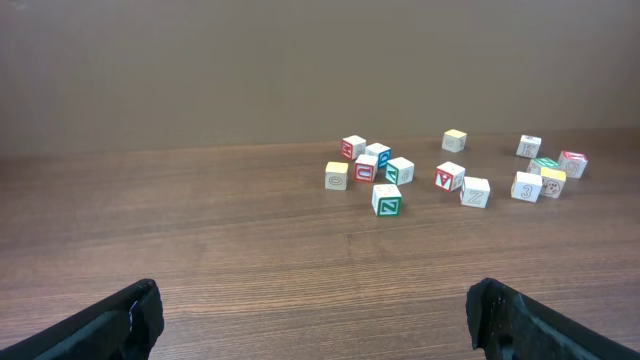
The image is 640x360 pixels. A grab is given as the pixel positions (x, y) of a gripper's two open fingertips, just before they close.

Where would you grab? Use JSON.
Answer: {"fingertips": [[320, 178], [354, 183]]}

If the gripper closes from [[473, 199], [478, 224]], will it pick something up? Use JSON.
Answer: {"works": false, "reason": "finger_hits_object"}

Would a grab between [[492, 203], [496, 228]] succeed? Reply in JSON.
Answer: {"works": false, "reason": "finger_hits_object"}

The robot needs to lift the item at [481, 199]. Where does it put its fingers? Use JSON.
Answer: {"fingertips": [[452, 194], [493, 200]]}

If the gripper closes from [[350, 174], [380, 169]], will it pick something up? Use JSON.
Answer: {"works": true}

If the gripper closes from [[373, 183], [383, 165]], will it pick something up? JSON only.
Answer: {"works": false, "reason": "blocked"}

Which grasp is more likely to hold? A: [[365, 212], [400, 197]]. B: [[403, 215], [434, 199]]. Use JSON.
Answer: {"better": "A", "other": "slips"}

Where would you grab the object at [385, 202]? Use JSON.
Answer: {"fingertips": [[364, 205], [404, 205]]}

